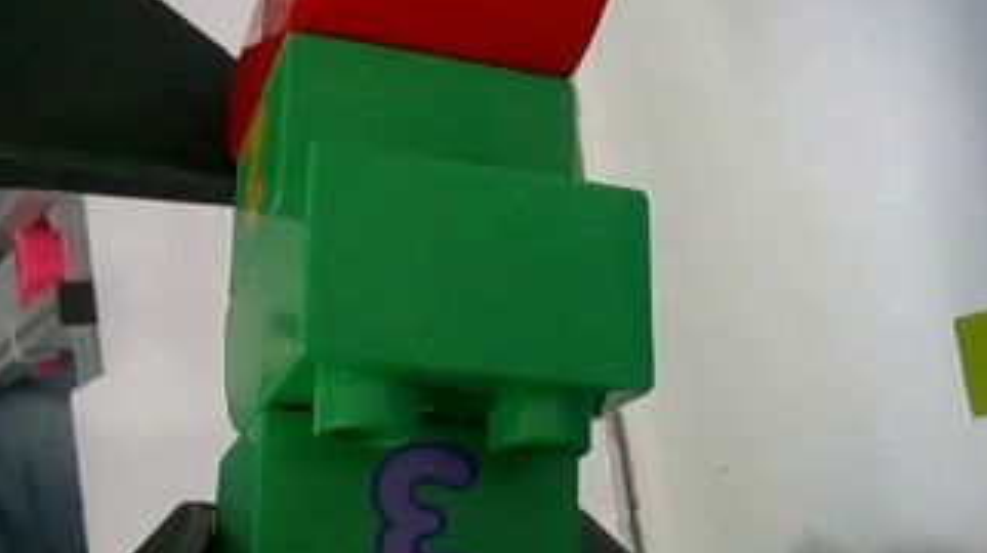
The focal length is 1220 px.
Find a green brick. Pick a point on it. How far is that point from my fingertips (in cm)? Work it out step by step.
Where the fingertips would meet: at (384, 529), depth ~ 14.9 cm
Green brick: at (478, 293), depth ~ 10.8 cm
Ahead = object depth - fingertip depth = 10.8 - 14.9 = -4.1 cm
Right of the fingertips ~ 0.9 cm
Down from the fingertips ~ -2.7 cm
Straight-line distance = sqrt(ahead**2 + right**2 + down**2) = sqrt((-4.1)**2 + 0.9**2 + (-2.7)**2) = 5.0 cm
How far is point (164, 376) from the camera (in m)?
0.70
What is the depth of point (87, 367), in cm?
81.8
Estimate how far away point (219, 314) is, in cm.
61.5
